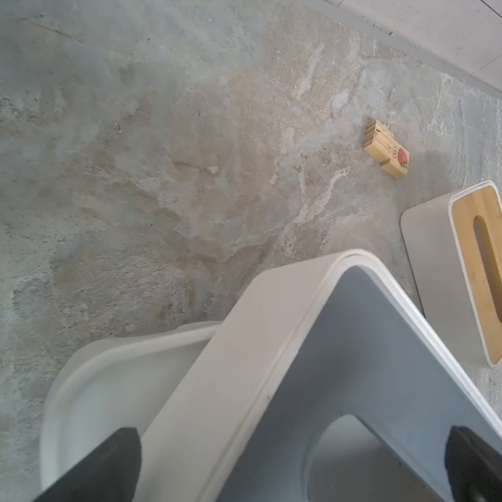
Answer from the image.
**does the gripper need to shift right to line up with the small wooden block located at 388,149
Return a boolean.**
true

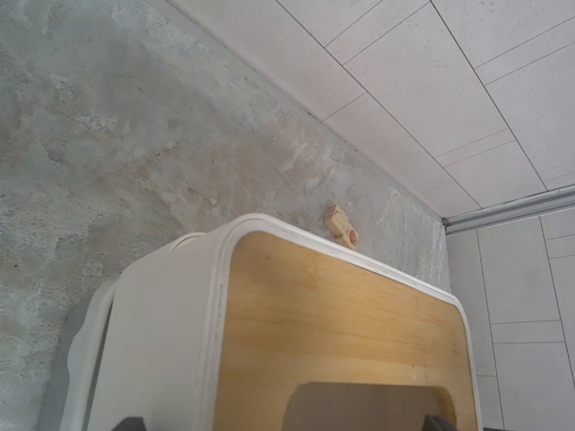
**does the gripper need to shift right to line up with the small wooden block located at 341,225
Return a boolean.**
true

